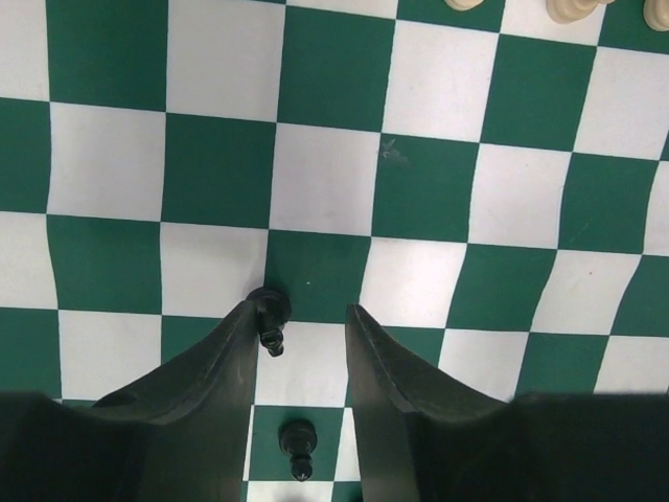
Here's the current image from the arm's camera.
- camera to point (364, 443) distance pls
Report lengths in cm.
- ~10.1 cm.
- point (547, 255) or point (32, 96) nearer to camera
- Point (32, 96).
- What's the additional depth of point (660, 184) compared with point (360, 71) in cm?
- ~2.9 cm.
